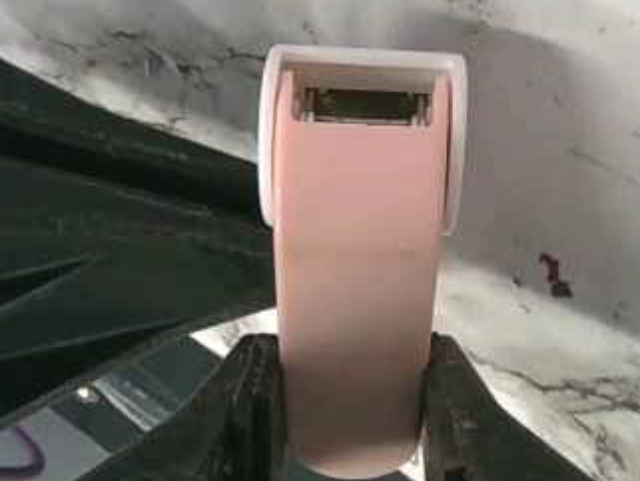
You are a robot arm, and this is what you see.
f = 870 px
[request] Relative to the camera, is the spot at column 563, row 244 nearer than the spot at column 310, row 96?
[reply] no
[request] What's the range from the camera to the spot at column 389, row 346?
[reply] ~12 centimetres
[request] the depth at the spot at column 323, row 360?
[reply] ~13 centimetres
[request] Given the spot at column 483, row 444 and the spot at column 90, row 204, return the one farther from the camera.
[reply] the spot at column 90, row 204
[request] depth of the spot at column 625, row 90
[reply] ~12 centimetres
